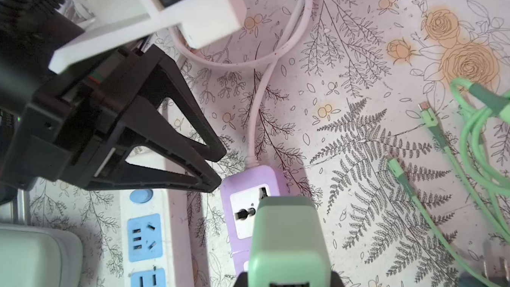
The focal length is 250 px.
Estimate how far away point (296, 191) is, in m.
0.23
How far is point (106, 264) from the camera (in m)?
0.26
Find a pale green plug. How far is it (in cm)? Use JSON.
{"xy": [289, 265], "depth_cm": 7.6}
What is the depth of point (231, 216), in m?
0.20
